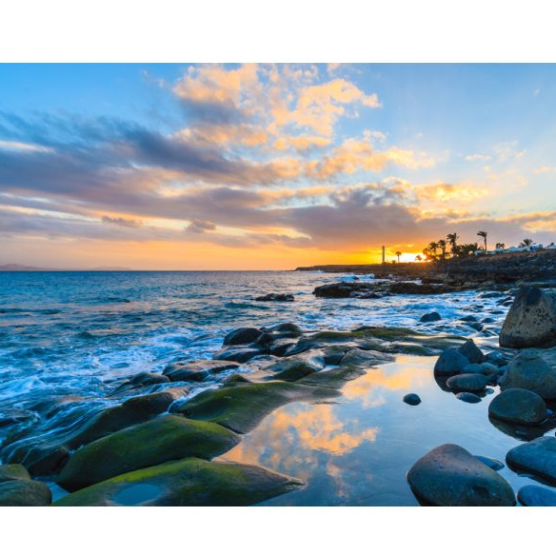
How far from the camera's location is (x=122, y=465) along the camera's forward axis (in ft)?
14.6

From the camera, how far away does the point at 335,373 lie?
771 cm

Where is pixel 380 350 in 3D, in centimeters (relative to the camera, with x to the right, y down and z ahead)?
(296, 211, 997)

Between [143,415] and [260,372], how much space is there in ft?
9.45

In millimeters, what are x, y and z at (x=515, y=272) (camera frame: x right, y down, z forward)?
(28176, -589, 40186)

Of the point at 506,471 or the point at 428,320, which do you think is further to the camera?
the point at 428,320

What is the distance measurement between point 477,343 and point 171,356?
965 centimetres

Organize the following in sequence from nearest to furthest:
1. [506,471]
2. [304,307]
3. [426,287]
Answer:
1. [506,471]
2. [304,307]
3. [426,287]

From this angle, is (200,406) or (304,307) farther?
(304,307)

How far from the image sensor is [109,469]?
4.41 m

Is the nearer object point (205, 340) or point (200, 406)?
point (200, 406)

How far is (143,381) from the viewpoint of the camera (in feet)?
27.7

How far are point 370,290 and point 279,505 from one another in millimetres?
35085

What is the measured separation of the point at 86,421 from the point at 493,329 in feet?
40.9

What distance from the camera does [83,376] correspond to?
32.2ft

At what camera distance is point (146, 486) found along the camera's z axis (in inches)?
143

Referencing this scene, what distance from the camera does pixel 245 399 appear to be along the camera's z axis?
20.1 ft

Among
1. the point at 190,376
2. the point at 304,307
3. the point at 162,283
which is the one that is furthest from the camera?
the point at 162,283

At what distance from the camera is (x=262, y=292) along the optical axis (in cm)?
4501

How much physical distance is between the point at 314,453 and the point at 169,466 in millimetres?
1657

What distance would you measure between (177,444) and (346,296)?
3221 cm

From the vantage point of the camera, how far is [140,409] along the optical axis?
6.26m

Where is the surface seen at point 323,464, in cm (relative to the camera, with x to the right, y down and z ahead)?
(52, 211, 392)
